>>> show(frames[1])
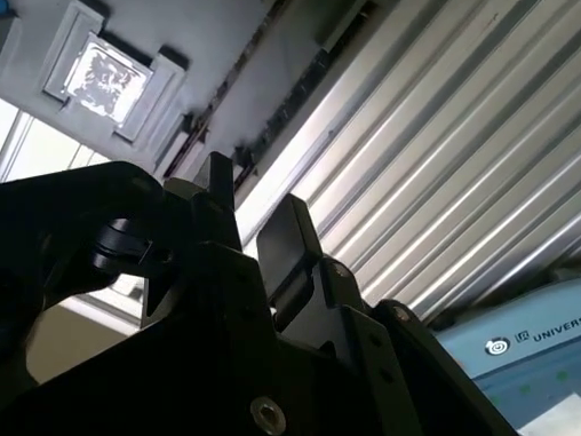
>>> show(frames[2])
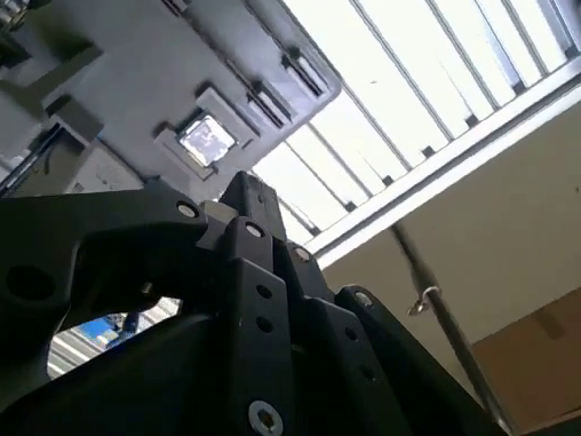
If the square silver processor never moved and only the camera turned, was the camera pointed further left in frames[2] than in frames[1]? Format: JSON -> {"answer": "yes"}
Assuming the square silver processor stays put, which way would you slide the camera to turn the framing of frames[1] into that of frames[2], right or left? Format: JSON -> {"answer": "left"}
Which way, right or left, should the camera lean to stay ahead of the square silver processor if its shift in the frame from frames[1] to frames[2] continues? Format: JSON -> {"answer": "right"}
